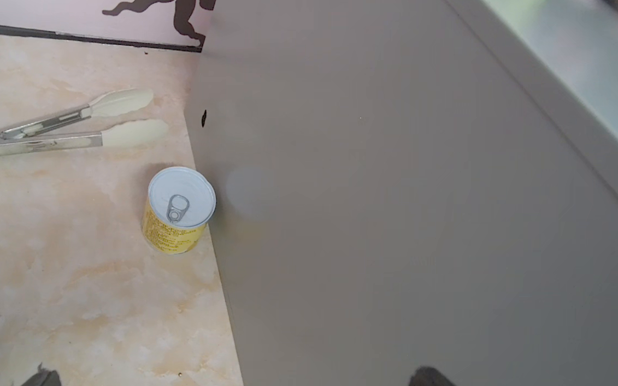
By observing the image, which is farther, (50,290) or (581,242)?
(50,290)

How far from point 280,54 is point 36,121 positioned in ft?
1.069

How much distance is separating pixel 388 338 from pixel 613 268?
10.4 centimetres

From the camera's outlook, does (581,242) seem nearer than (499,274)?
Yes

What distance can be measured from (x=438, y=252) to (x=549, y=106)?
0.229ft

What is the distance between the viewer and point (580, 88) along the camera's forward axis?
14.5cm

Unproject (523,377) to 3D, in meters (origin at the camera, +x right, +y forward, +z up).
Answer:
(0.077, 0.158, -0.064)

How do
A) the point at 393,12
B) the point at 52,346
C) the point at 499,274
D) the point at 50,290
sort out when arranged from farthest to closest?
the point at 50,290 > the point at 52,346 > the point at 393,12 > the point at 499,274

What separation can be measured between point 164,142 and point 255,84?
0.705 feet

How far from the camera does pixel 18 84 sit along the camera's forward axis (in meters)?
0.411

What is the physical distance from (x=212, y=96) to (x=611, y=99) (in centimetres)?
35.7

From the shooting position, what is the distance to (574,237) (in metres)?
0.143

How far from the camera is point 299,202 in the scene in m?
0.279

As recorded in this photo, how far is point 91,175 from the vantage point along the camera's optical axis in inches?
15.71

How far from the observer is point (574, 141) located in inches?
5.57

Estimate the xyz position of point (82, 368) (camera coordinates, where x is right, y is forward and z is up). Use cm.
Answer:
(-20.6, 30.2, -15.0)

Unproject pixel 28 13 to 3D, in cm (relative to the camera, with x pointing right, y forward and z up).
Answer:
(-42.2, 47.2, 25.5)

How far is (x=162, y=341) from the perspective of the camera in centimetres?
34.9

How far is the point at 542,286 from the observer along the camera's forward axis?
15.2cm

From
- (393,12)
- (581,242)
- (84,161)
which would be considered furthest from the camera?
(84,161)

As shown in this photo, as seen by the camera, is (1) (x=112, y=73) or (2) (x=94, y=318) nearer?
(2) (x=94, y=318)

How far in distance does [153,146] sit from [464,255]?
0.410 meters

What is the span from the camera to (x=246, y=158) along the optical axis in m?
0.353
